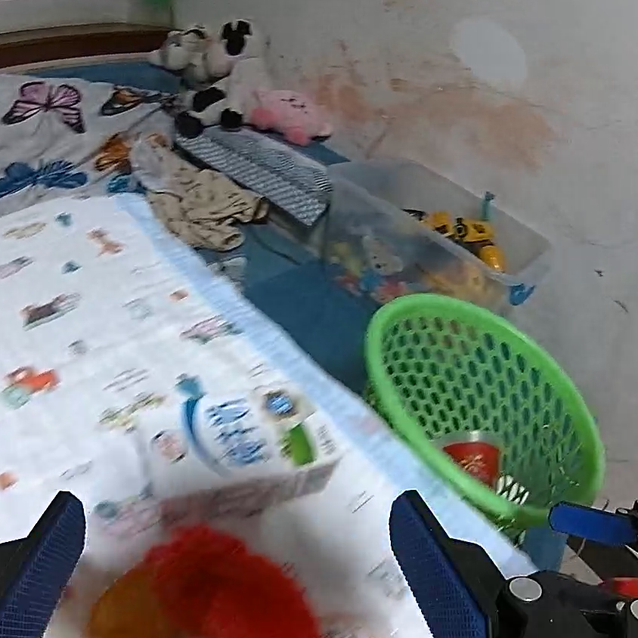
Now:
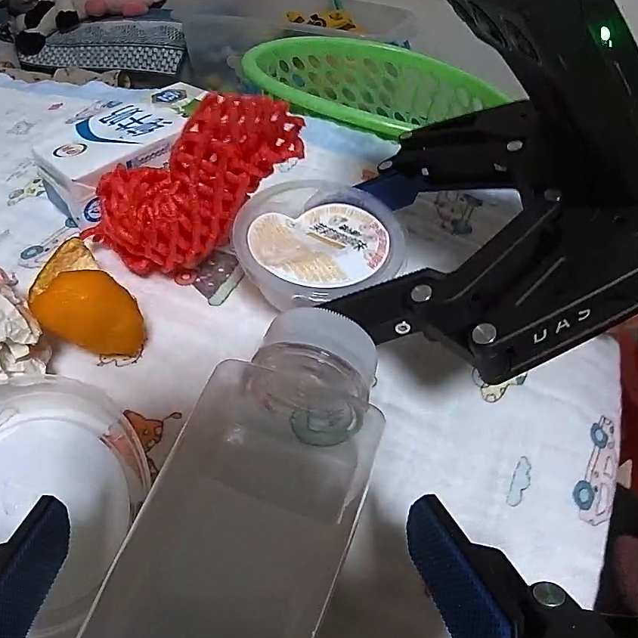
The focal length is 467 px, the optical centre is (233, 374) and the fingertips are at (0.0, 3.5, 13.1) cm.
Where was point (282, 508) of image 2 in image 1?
out of view
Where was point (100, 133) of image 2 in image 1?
[203, 435]
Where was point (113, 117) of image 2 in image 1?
[221, 412]
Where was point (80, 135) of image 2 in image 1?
[184, 423]
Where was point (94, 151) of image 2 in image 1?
[189, 467]
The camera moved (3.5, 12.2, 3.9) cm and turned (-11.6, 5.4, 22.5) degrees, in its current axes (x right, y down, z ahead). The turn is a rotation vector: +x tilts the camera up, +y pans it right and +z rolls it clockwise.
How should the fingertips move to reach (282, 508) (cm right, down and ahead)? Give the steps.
Match in image 1: out of view, so can't triangulate
Depth by eye: about 12.1 cm
Right of the camera = (x - centre x) * depth / focal length = (282 - 233) * 12.1 / 467 = 1.3 cm
Down from the camera = (y - centre y) * depth / focal length = (508 - 374) * 12.1 / 467 = 3.5 cm
Offset = (right, down, depth) - fingertips = (1.3, 3.5, 12.1) - (0.0, 3.5, 13.1) = (1.3, 0.0, -1.0) cm
Would the fingertips close on that exact spot? yes
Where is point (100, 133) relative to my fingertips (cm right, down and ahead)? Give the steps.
Match in image 1: (203, 435)
Lens distortion: too large to triangulate
Depth by eye: about 22.2 cm
Right of the camera: about -7.2 cm
Down from the camera: about -13.1 cm
Offset = (right, down, depth) - fingertips = (-7.2, -13.1, 22.2) - (0.0, 3.5, 13.1) = (-7.2, -16.6, 9.1) cm
Would the fingertips close on that exact spot? no
